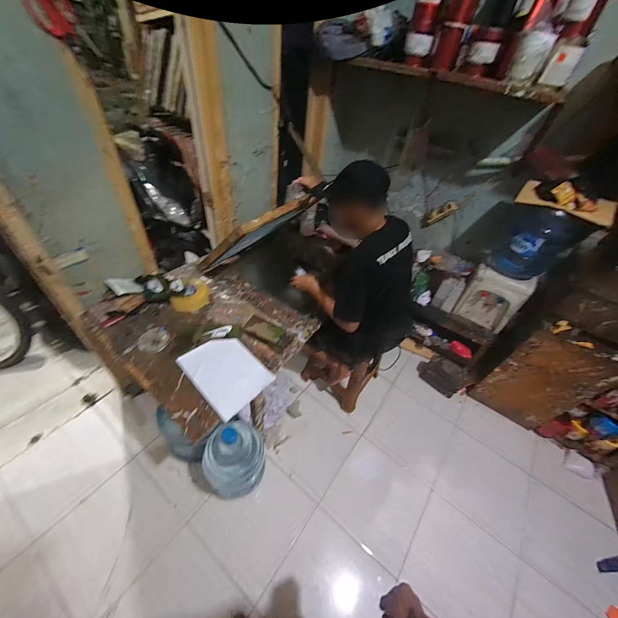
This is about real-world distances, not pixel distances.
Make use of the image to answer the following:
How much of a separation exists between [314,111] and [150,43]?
1.233 metres

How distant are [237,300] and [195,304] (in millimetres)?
171

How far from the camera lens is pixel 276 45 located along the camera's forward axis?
1.211m

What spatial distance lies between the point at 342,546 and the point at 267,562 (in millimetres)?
322

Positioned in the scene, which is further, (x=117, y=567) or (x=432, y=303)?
(x=432, y=303)

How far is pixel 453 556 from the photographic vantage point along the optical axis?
3.912 feet

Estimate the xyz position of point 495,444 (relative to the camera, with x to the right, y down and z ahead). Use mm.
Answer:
(1105, 802, 1627)

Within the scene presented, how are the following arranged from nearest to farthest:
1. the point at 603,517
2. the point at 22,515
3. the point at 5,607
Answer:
1. the point at 5,607
2. the point at 22,515
3. the point at 603,517

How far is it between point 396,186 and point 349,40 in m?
0.830

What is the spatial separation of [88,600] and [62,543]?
25.3 cm

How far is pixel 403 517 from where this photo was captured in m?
1.272

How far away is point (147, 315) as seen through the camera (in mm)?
1107

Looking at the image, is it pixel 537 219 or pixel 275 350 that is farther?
pixel 537 219

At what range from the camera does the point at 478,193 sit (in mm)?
1671

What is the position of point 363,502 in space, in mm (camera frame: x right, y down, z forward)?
(259, 914, 1298)

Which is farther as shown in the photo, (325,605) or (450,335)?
(450,335)

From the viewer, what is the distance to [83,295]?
1018mm

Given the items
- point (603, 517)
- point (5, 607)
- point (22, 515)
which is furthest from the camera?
point (603, 517)

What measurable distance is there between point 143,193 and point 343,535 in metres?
2.151

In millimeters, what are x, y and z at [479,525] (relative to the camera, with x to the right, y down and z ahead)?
(782, 997, 1264)

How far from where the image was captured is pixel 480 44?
118.8 centimetres

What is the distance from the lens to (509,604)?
1.085 metres

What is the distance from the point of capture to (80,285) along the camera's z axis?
1.003 metres
